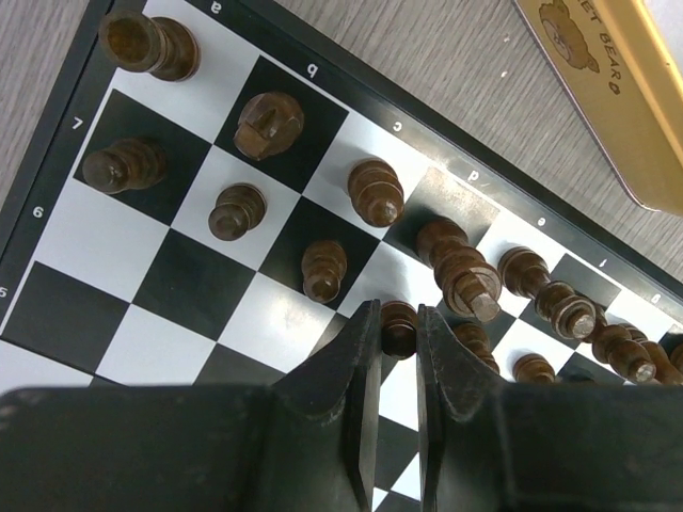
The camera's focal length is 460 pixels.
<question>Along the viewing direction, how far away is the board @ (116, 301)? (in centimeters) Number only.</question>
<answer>15.8</answer>
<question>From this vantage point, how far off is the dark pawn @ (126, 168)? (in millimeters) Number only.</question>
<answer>125</answer>
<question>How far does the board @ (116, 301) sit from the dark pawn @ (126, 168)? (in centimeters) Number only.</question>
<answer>5.7</answer>
